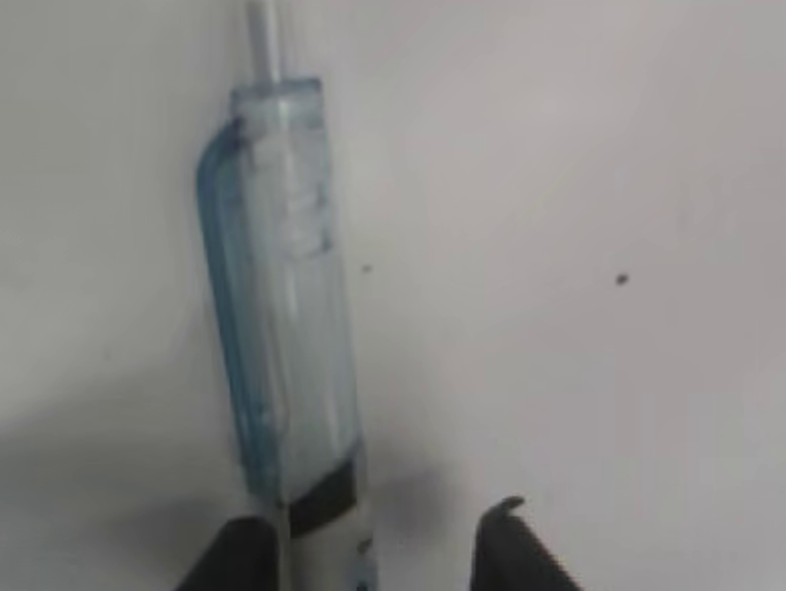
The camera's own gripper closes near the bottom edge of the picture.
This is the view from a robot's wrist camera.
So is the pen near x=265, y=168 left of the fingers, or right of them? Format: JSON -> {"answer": "left"}
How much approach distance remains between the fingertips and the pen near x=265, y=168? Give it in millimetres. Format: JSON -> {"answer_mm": 7}
